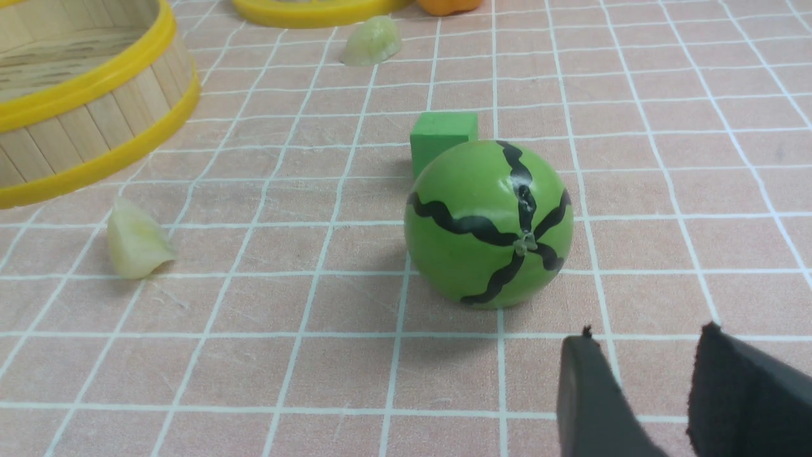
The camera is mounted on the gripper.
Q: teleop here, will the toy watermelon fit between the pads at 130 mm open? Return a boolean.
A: true
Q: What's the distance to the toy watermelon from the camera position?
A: 234 mm
